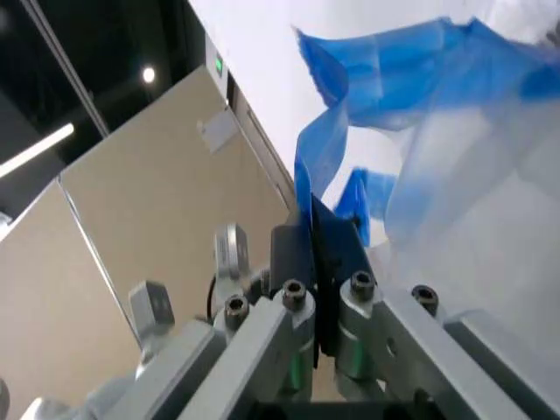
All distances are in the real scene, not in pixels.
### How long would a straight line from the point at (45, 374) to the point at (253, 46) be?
About 7.0 feet

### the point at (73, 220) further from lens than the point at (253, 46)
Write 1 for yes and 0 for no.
1

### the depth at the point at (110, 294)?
About 6.4 feet

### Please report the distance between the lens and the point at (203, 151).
About 6.8 feet

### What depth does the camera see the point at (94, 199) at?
About 6.5 feet

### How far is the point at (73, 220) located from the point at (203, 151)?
About 3.2 feet

